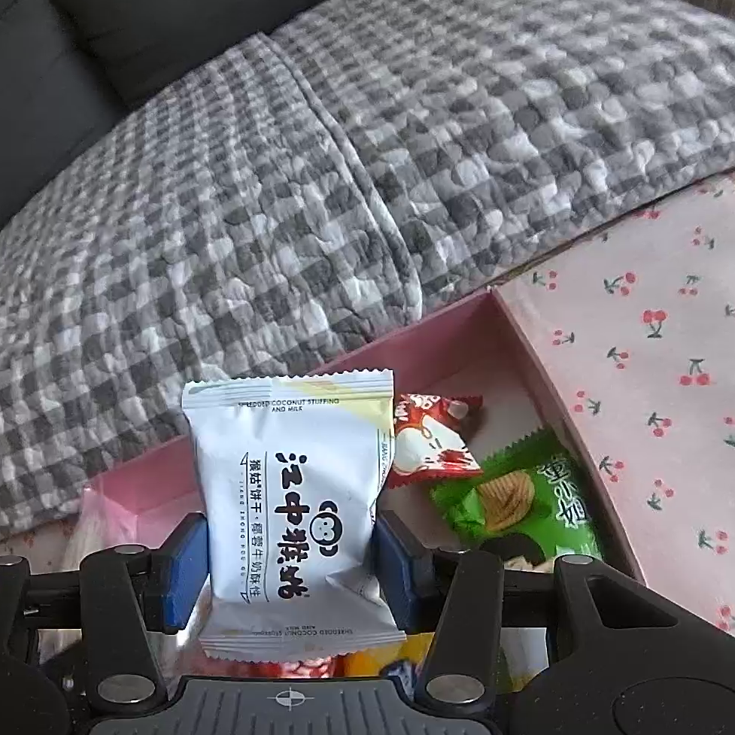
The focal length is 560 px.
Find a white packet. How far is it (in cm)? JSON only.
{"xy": [293, 458], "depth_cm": 13.6}
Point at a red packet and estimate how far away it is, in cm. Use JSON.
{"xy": [426, 424], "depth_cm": 22.4}
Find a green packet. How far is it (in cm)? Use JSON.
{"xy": [556, 519], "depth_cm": 17.0}
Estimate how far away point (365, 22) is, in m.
0.468
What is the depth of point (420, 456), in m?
0.214
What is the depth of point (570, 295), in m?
0.254
